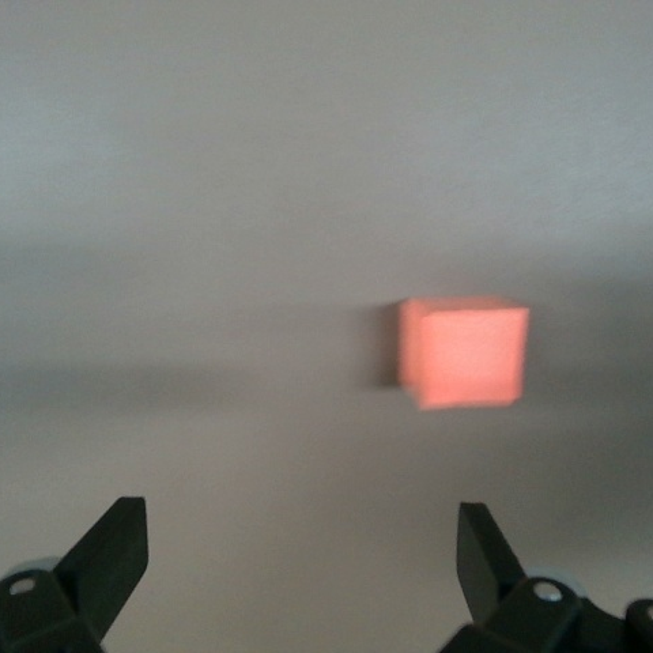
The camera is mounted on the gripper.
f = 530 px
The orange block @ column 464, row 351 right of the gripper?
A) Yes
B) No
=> A
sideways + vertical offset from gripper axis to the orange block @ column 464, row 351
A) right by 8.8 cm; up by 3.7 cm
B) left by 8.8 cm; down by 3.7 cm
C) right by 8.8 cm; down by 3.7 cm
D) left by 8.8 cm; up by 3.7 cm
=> A
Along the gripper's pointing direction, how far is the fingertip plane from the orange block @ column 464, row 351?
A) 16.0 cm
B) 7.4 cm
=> A
